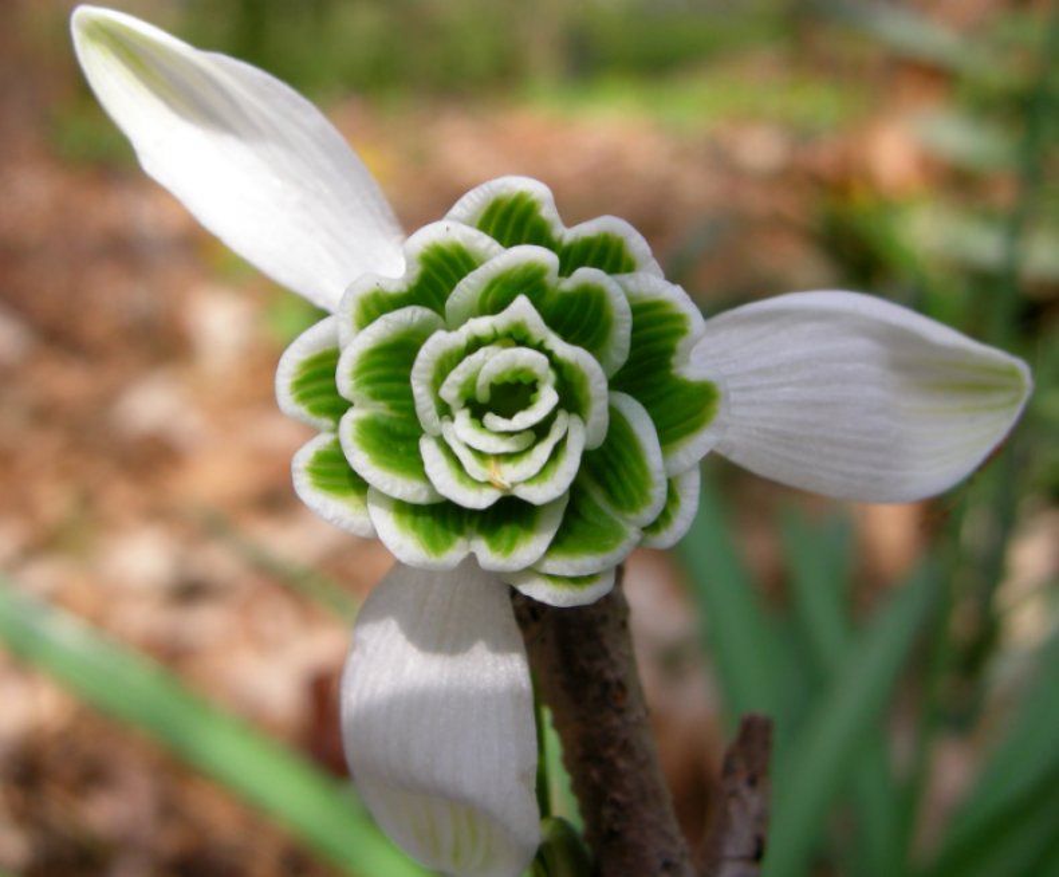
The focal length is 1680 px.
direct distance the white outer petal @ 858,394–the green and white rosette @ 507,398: 1.7 centimeters.
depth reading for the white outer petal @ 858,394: 7.9 centimeters.
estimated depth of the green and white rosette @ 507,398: 7.6 centimeters.
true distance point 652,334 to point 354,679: 2.1 centimeters.
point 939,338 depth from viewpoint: 7.9 centimeters.
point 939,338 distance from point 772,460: 1.0 centimeters.
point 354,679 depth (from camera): 7.8 centimeters.
